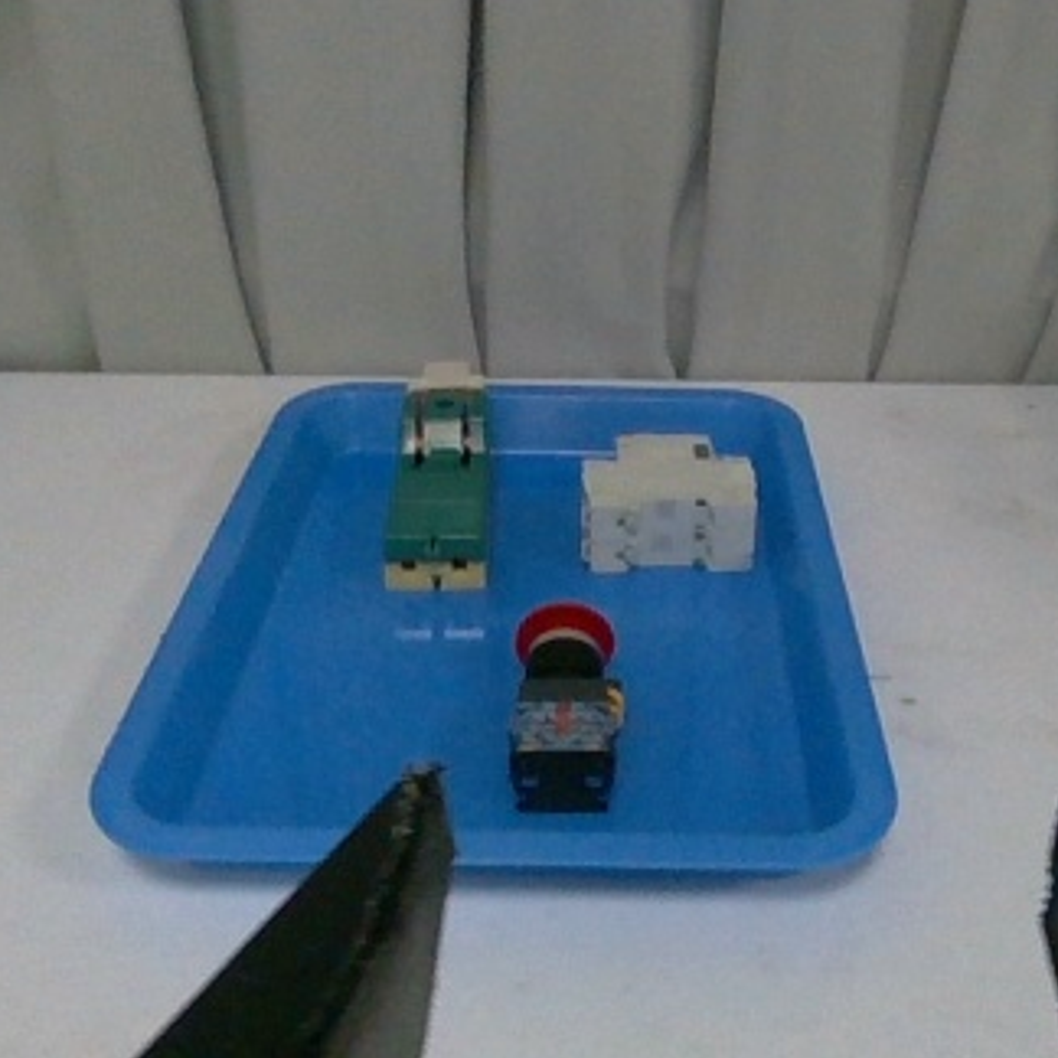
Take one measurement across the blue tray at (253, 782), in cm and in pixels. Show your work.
Actual span ≈ 26.8 cm
Opposite edges: (170, 624), (855, 632)
Span in the image = sqrt((855 - 170)^2 + (632 - 624)^2) = 685 px
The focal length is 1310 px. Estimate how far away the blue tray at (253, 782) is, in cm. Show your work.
Distance from the camera = focal length * actual span / span in the image = 1310 * 26.8 / 685 = 51.3 cm
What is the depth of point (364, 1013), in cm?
7.8
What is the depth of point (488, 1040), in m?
0.384
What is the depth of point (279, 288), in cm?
72.6
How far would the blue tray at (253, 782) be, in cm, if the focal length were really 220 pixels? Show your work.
Distance from the camera = focal length * actual span / span in the image = 220 * 26.8 / 685 = 8.6 cm
